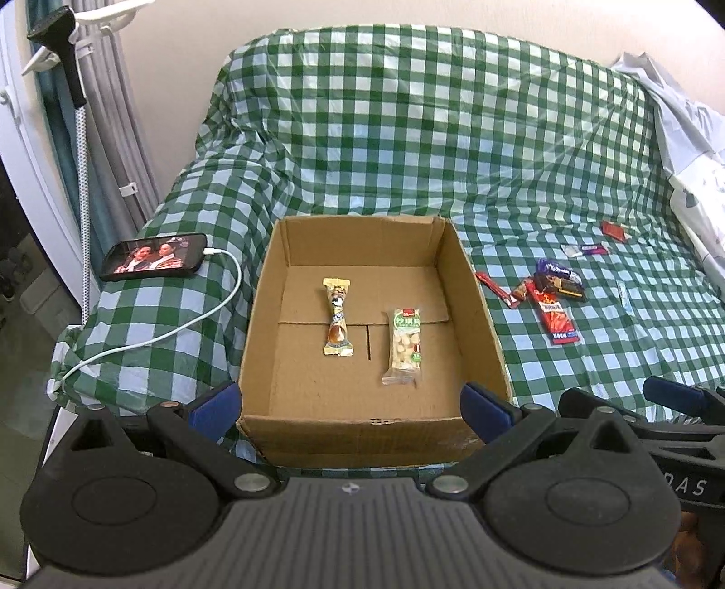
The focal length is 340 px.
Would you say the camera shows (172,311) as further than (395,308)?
No

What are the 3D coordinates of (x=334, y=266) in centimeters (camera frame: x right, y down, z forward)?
(-3.2, -6.3, 57.6)

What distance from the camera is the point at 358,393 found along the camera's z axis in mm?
417

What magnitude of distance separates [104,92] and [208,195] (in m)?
0.561

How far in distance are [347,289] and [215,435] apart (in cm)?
39.9

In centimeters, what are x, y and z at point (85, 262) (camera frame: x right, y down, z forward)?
(-63.2, -9.7, 61.0)

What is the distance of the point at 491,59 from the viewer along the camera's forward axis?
0.577m

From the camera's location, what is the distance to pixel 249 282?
0.528m

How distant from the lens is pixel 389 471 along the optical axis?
377mm

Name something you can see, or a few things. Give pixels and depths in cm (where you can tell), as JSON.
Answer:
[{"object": "open brown cardboard box", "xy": [480, 317], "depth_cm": 39.1}, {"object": "green-checked bed", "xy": [407, 136], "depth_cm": 68.9}, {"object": "green-labelled clear packet", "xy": [404, 347]}, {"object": "beige wrapped bar", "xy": [338, 317], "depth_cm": 46.5}]

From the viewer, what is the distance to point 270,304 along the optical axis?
1.482ft

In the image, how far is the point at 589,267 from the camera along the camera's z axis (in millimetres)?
610

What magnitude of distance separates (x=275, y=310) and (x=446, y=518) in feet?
1.478

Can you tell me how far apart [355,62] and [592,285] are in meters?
0.693

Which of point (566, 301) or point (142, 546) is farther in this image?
point (566, 301)

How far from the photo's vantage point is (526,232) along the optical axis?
0.685 metres

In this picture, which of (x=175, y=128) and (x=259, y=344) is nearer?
(x=259, y=344)

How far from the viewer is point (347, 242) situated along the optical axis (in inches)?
21.48
